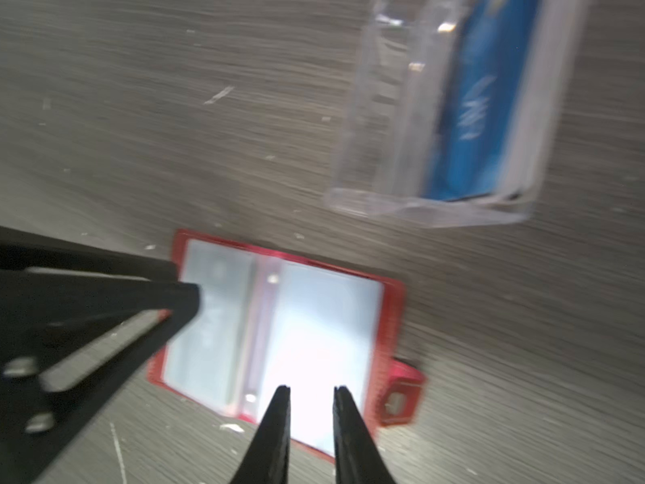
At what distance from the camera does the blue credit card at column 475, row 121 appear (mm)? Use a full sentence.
In camera coordinates, the blue credit card at column 475, row 121 has a depth of 102 mm.
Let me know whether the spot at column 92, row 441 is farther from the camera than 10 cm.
Yes.
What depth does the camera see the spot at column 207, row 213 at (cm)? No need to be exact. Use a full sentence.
The range from the camera to the spot at column 207, row 213 is 19 cm.
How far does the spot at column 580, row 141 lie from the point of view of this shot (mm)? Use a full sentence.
The range from the camera to the spot at column 580, row 141 is 134 mm.
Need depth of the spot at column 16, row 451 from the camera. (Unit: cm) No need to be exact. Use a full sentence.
Looking through the camera, the spot at column 16, row 451 is about 8 cm away.
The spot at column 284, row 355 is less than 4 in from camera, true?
No.
